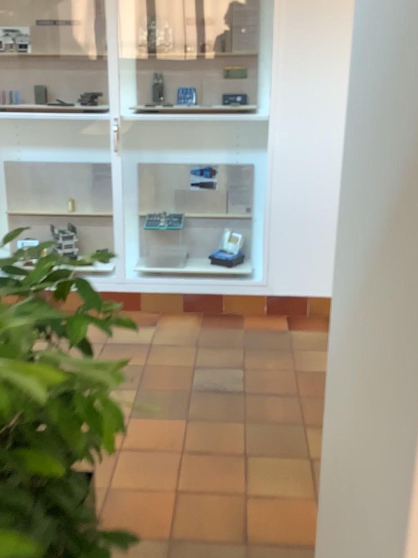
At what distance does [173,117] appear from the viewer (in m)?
3.98

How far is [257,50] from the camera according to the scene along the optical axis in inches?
156

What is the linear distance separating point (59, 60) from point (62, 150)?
54cm

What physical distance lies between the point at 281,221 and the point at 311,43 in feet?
3.15

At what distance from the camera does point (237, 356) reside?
143 inches

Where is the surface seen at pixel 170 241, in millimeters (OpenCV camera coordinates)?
(-243, -232, 4424)

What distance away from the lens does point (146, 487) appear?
2.57 metres

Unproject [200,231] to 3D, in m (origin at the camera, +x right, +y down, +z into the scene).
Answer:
(-0.05, -0.29, 4.40)

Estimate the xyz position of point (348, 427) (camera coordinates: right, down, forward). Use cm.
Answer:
(20, 21, 102)

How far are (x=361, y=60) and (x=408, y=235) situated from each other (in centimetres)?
36

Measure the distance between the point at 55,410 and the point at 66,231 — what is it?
3493 mm

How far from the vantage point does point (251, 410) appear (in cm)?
311

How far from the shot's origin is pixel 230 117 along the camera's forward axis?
13.1 feet

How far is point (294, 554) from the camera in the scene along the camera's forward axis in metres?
2.25

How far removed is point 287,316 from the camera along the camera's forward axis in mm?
4153

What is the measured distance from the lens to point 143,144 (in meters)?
4.26

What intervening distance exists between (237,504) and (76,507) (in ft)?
4.26

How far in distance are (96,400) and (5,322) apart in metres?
0.20
